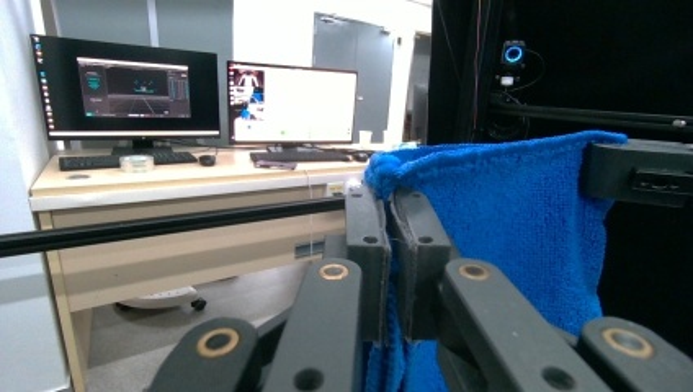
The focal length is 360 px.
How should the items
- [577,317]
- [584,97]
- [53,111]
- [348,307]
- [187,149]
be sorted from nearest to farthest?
[348,307]
[577,317]
[584,97]
[53,111]
[187,149]

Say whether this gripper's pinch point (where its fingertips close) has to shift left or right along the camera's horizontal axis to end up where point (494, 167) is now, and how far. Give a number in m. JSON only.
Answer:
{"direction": "right", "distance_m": 0.050}

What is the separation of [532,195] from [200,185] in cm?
116.0

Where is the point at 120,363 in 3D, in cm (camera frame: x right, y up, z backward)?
(-86.2, -63.5, -133.6)

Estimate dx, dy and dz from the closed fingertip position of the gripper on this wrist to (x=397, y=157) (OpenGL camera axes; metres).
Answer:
(0.009, 0.022, -0.017)

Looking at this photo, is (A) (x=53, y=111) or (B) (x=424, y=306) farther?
(A) (x=53, y=111)

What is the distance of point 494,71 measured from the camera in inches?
51.88

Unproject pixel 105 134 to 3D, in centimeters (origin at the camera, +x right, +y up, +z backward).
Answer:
(-92.9, 23.7, -135.4)

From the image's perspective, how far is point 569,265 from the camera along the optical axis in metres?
0.17

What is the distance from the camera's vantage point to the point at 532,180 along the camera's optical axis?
15.6 centimetres

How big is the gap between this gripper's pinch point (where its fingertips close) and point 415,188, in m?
0.02

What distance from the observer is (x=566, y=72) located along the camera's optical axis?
1181 millimetres

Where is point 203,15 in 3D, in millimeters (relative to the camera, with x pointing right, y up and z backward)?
(-657, 828, -1612)

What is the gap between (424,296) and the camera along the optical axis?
0.08 m

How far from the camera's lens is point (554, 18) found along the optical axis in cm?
119.1

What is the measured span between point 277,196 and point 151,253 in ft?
1.54

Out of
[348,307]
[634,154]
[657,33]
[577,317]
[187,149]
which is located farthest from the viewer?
[187,149]

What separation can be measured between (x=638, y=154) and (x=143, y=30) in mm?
1831

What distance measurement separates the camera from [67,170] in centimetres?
114.1

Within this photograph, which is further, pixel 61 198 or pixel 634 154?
pixel 61 198

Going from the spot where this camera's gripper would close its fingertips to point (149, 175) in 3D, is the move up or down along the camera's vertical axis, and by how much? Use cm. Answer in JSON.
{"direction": "up", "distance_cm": 7.6}

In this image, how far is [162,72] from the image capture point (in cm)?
139.7

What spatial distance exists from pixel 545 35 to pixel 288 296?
158.6 centimetres

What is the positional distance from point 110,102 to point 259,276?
1.12 meters

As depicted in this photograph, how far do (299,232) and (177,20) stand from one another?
109.2 centimetres

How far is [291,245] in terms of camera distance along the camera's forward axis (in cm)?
148.2
